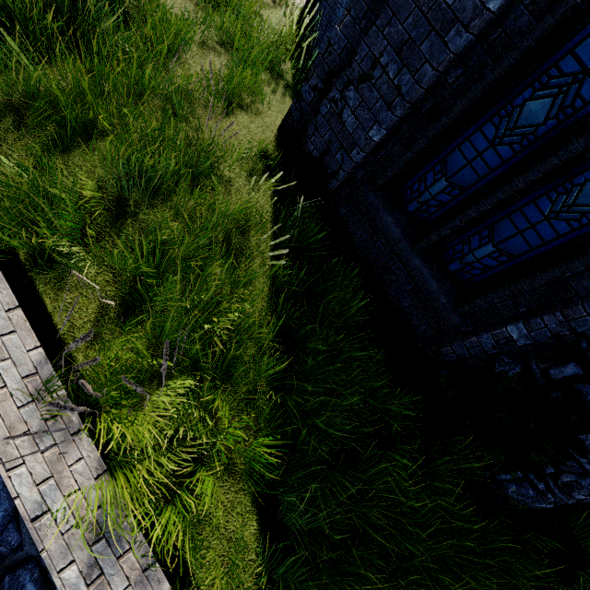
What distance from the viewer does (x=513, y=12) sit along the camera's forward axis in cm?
275

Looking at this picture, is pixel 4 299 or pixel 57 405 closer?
pixel 57 405

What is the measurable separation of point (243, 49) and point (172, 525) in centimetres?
672

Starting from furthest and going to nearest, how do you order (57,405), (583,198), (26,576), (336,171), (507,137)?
(336,171) → (507,137) → (583,198) → (26,576) → (57,405)

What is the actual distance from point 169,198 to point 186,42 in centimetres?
300

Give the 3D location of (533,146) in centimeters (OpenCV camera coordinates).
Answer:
(248, -155, 307)

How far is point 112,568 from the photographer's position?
2.09 m

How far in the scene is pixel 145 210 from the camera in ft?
9.97

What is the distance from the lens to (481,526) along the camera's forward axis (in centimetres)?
371

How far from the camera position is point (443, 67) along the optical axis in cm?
310

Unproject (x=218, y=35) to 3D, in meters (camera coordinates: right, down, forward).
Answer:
(-1.44, -4.84, 5.50)

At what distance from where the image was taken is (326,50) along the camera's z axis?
402cm

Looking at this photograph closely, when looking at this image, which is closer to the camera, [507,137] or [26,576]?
[26,576]

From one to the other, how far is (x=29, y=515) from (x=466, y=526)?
416cm

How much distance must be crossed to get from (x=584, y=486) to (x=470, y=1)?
16.8 ft

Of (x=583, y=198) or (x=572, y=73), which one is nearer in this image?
(x=572, y=73)

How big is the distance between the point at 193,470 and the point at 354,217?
12.9 ft

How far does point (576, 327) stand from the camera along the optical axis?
122 inches

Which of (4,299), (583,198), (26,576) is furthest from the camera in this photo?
(583,198)

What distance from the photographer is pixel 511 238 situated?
137 inches

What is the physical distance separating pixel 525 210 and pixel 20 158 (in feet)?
17.5

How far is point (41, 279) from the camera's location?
8.79 ft

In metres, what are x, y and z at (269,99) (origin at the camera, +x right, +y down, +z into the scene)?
(-0.45, -3.46, 5.21)
